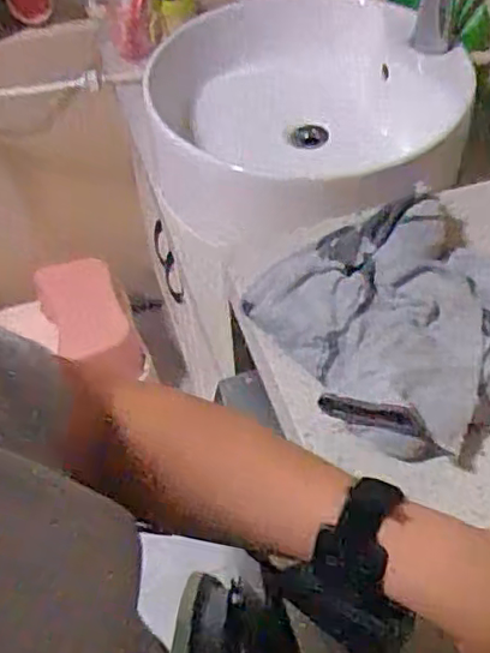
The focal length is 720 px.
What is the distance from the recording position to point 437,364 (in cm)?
50.0

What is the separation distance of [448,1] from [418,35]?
133 mm

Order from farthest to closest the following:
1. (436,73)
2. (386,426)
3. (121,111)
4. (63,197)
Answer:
1. (63,197)
2. (121,111)
3. (436,73)
4. (386,426)

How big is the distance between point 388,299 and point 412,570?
256 mm

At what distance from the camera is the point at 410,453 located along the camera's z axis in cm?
49.1

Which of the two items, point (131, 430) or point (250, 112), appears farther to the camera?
point (250, 112)

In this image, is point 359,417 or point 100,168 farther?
point 100,168

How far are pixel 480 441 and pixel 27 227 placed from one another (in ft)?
4.176

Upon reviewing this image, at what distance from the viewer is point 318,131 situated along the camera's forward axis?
1123 mm

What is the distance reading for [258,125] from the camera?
3.861 ft

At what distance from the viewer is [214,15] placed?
46.37 inches

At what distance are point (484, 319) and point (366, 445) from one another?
142 millimetres

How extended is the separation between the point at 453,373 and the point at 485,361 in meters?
0.039

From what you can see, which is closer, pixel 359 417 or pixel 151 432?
pixel 151 432

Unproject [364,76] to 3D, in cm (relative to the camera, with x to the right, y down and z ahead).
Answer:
(17.6, -36.7, 105.5)

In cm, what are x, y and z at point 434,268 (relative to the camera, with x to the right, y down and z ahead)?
(15.2, -4.7, 57.3)

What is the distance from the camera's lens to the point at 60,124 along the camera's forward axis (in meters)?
1.405

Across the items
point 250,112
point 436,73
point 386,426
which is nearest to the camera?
point 386,426

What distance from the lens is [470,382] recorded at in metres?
0.509

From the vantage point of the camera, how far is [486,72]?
3.463 feet

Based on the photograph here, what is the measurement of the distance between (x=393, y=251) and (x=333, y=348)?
11.1 cm

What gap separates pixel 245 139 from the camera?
3.921 feet

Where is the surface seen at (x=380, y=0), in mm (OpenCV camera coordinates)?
(215, -518, 1143)
